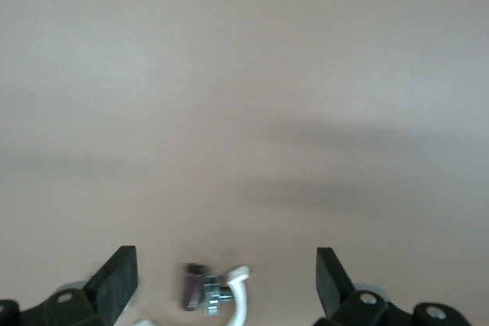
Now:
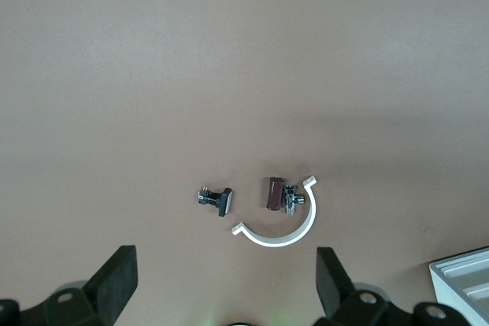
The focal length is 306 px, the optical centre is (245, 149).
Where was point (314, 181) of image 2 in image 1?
[246, 275]
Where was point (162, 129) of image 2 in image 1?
[43, 189]
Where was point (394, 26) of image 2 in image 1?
[361, 86]
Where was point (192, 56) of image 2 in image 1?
[91, 96]
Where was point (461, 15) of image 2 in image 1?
[442, 82]
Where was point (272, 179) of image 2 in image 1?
[189, 268]
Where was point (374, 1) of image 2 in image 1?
[338, 52]
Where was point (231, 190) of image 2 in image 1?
hidden
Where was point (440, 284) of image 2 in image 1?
out of view
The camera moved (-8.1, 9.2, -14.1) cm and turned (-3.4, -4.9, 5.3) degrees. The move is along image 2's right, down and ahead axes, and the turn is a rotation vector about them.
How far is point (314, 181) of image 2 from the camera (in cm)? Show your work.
Match in image 1: (246, 275)
Lens distortion: small
With the camera's turn undone = (246, 275) rotated by (3.4, 4.9, -5.3) degrees = (283, 253)
Parallax in y = 253 − 181 = 72 px
Pixels from centre = 253 − 149 = 104 px
Depth = (focal length × move down − pixels from centre × move ahead) / parallax = (306 × 9.2 − 104 × (-14.1)) / 72 = (2815.2 − (-1466.4)) / 72 = 4281.6 / 72 = 59.5 cm
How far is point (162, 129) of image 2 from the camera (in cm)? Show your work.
Match in image 1: (43, 189)
Lens distortion: small
With the camera's turn undone = (43, 189) rotated by (3.4, 4.9, -5.3) degrees = (83, 185)
Parallax in x = 83 − 162 = -79 px
Pixels from centre = 83 − 245 = -162 px
Depth = (focal length × move right − pixels from centre × move ahead) / parallax = (306 × (-8.1) − (-162) × (-14.1)) / (-79) = (-2478.6 − 2284.2) / (-79) = -4762.8 / (-79) = 60.3 cm
